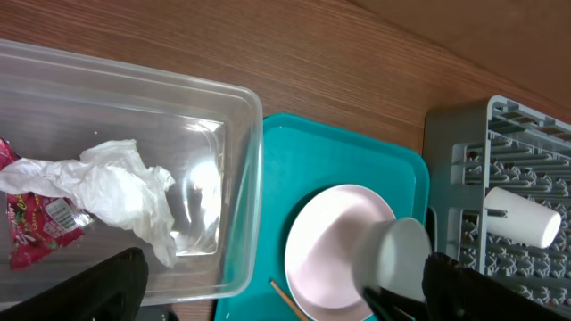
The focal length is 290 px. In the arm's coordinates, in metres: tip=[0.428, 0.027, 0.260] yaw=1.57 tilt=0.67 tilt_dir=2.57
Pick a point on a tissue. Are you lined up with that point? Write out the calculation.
Tissue: pixel (108, 183)
Spot straight below the gripper: (194, 208)
Offset right in the picture ≈ -0.082 m
Offset up in the picture ≈ 0.027 m
Picture right, in the arm's axes = (cos(yaw), sin(yaw)) = (cos(1.57), sin(1.57)) = (0.001, 1.000)
Picture up, in the arm's axes = (-sin(yaw), cos(yaw)) = (-1.000, 0.001)
Move = offset right × picture right + offset up × picture up = -0.082 × (0.001, 1.000) + 0.027 × (-1.000, 0.001) = (-0.027, -0.082) m
New position = tip + move = (0.428, 0.027) + (-0.027, -0.082) = (0.401, -0.055) m
Length of the move = √((-0.027)² + (-0.082)²) = 0.086 m
Lined up (within 0.02 m)? 0.086 ≥ 0.02, so no
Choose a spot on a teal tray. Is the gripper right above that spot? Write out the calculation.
Teal tray: pixel (319, 157)
Spot straight below the gripper: (194, 208)
Offset right in the picture ≈ 0.166 m
Offset up in the picture ≈ 0.069 m
Picture right, in the arm's axes = (cos(yaw), sin(yaw)) = (cos(1.57), sin(1.57)) = (0.001, 1.000)
Picture up, in the arm's axes = (-sin(yaw), cos(yaw)) = (-1.000, 0.001)
Move = offset right × picture right + offset up × picture up = 0.166 × (0.001, 1.000) + 0.069 × (-1.000, 0.001) = (-0.069, 0.166) m
New position = tip + move = (0.428, 0.027) + (-0.069, 0.166) = (0.359, 0.193) m
Length of the move = √((-0.069)² + 0.166²) = 0.180 m
Lined up (within 0.02 m)? 0.180 ≥ 0.02, so no
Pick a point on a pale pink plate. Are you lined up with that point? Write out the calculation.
Pale pink plate: pixel (337, 217)
Spot straight below the gripper: (194, 208)
Offset right in the picture ≈ 0.190 m
Offset up in the picture ≈ -0.013 m
Picture right, in the arm's axes = (cos(yaw), sin(yaw)) = (cos(1.57), sin(1.57)) = (0.001, 1.000)
Picture up, in the arm's axes = (-sin(yaw), cos(yaw)) = (-1.000, 0.001)
Move = offset right × picture right + offset up × picture up = 0.190 × (0.001, 1.000) + (-0.013) × (-1.000, 0.001) = (0.013, 0.190) m
New position = tip + move = (0.428, 0.027) + (0.013, 0.190) = (0.441, 0.217) m
Length of the move = √(0.013² + 0.190²) = 0.190 m
Lined up (within 0.02 m)? 0.190 ≥ 0.02, so no
